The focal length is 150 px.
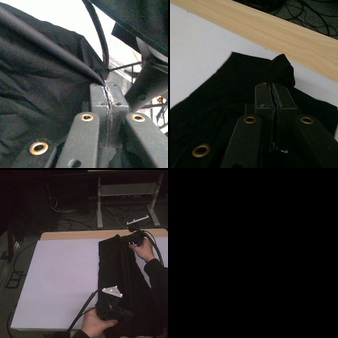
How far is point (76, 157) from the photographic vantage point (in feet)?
0.17

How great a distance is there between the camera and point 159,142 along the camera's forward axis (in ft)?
0.19

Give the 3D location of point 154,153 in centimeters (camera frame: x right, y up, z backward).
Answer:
(2.5, -2.4, -5.2)

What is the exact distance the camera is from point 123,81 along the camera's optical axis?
1.31 metres

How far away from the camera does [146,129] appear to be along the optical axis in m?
0.07

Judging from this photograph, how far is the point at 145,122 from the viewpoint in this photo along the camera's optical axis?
0.07 m

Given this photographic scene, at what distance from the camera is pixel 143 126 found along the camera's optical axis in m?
0.07

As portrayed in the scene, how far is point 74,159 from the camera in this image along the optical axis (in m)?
0.05

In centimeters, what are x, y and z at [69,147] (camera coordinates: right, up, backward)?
(-0.6, -2.4, -5.6)

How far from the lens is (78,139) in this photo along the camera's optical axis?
0.06m

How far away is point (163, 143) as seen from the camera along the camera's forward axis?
5.6cm
